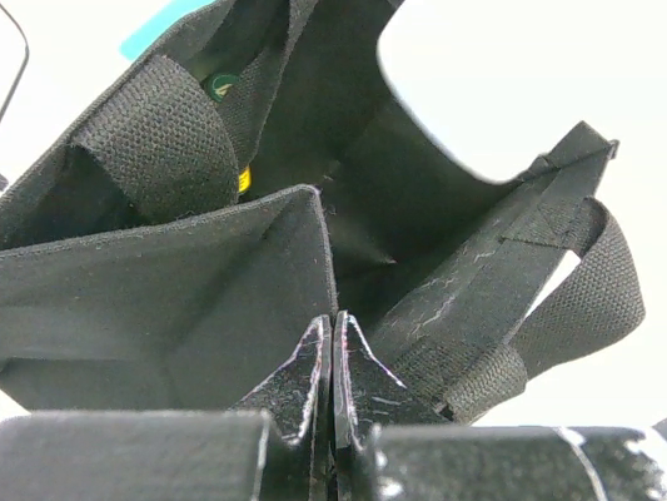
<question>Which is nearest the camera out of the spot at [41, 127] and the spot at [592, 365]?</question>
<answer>spot at [41, 127]</answer>
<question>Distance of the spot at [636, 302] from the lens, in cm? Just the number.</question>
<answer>18.3</answer>
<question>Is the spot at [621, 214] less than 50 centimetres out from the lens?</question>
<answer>no</answer>
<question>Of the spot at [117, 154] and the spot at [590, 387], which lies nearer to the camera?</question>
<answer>spot at [117, 154]</answer>
